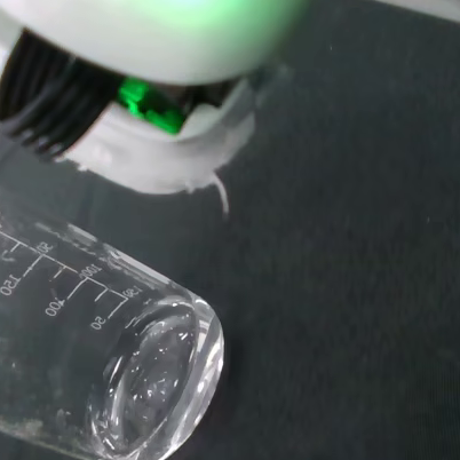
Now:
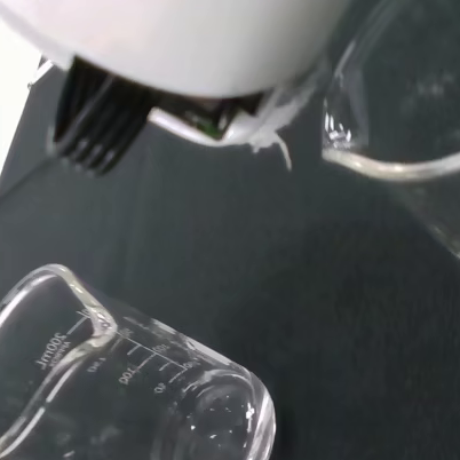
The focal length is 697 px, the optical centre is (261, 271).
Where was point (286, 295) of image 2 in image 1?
[243, 214]
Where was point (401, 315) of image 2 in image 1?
[364, 208]
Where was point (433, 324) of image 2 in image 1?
[399, 210]
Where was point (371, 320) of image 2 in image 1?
[331, 221]
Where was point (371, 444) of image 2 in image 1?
[326, 357]
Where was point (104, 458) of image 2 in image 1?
out of view
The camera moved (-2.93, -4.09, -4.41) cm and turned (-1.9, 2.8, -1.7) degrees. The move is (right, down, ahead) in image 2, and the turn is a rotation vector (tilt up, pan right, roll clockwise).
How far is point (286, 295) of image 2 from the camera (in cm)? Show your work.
In image 1: (243, 214)
Lens distortion: small
Without the rotation = (243, 214) rotated by (1.9, -2.8, 1.7) degrees = (211, 189)
Disparity in y = 189 - 295 = -106 px
Pixels from centre = 189 - 271 = -82 px
Depth = (focal length * move down - pixels from centre * move ahead) / disparity = (697 * (-4.09) - (-82) * (-4.41)) / (-106) = (-2850.73 - 361.62) / (-106) = -3212.35 / (-106) = 30.3 cm
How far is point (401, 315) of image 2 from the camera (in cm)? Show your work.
In image 1: (364, 208)
Lens distortion: small
Without the rotation = (364, 208) rotated by (1.9, -2.8, 1.7) degrees = (332, 188)
Disparity in y = 188 - 315 = -127 px
Pixels from centre = 188 - 271 = -83 px
Depth = (focal length * move down - pixels from centre * move ahead) / disparity = (697 * (-4.09) - (-83) * (-4.41)) / (-127) = (-2850.73 - 366.03) / (-127) = -3216.76 / (-127) = 25.3 cm
